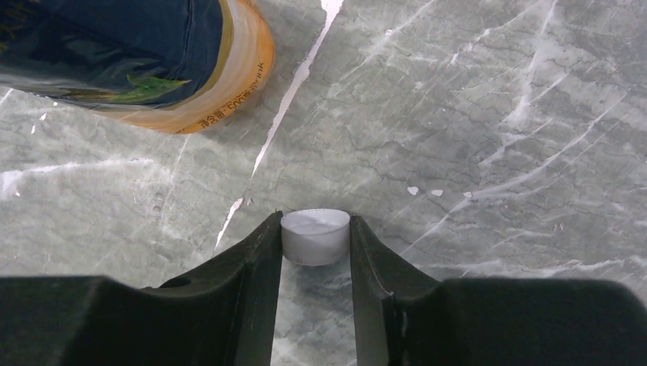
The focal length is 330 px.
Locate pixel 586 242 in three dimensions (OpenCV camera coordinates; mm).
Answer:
(113, 27, 144)

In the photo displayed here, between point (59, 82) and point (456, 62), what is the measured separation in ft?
0.449

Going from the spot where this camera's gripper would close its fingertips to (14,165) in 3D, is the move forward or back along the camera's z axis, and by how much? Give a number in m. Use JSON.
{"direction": "forward", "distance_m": 0.021}

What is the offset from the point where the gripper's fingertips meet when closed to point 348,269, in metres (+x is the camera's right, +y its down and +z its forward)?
(0.015, 0.023, 0.008)

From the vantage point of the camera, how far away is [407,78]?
14.5 cm

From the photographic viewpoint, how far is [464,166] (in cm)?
14.6

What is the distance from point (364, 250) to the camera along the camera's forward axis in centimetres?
9.9

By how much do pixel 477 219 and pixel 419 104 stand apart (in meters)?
0.057

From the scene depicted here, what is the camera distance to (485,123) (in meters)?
0.143

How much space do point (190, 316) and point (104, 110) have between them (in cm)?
6.6

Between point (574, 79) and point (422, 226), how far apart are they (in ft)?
0.291

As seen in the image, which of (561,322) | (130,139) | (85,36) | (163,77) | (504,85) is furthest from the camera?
(130,139)

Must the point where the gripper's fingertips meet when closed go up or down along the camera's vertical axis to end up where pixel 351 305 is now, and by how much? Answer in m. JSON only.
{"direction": "down", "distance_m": 0.041}

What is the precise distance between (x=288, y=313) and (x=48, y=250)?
5.20 inches

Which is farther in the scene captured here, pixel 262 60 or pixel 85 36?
pixel 262 60

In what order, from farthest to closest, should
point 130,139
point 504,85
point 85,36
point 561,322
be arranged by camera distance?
point 130,139 → point 504,85 → point 85,36 → point 561,322

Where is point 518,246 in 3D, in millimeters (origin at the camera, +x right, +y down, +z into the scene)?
(85, 29, 147)

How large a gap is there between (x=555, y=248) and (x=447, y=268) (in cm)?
4.8

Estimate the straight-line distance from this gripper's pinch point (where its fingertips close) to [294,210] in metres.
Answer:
0.014

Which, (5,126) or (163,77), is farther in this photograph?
(5,126)

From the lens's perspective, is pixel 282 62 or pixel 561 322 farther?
pixel 282 62

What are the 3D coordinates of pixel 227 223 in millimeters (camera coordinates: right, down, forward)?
(-49, 20, 161)

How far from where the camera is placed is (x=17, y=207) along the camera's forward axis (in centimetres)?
17.3

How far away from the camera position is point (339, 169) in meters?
0.152

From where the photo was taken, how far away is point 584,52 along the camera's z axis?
136 millimetres

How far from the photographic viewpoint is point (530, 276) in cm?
14.8

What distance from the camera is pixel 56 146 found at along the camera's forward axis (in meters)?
0.167
